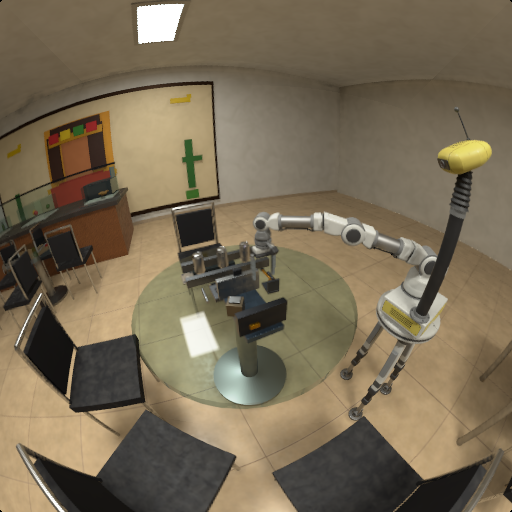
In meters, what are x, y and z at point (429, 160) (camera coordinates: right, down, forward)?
(3.901, -2.147, 3.453)

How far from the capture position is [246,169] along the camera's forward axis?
16.413ft

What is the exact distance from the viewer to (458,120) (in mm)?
2415

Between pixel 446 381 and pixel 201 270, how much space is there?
203.7 centimetres

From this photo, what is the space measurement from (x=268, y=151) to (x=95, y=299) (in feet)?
15.93

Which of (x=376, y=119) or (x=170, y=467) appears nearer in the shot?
(x=170, y=467)

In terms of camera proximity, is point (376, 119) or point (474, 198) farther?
point (376, 119)

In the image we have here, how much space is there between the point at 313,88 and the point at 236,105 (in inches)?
95.02

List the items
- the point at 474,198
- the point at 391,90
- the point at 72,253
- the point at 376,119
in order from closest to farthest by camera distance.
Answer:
the point at 72,253 < the point at 474,198 < the point at 391,90 < the point at 376,119

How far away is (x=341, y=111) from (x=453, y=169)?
22.109 ft

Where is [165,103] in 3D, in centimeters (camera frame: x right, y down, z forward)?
(-188.7, -317.9, 347.9)

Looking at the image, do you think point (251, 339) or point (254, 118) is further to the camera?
point (254, 118)

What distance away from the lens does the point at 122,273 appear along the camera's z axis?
2.62 meters

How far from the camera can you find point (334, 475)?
1.496 feet

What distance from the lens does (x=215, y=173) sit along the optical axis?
15.362 ft

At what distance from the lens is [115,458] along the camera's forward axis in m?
0.46

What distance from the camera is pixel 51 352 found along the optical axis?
649 millimetres

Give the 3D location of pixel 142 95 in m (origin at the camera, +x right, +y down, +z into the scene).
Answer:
(-2.331, -3.297, 3.176)

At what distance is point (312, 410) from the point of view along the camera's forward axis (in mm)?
1119

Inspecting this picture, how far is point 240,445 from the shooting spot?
3.056 feet

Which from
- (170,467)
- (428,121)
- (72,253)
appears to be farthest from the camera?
(428,121)

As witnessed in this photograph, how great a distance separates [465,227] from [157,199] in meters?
6.78

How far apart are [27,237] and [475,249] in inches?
328.16
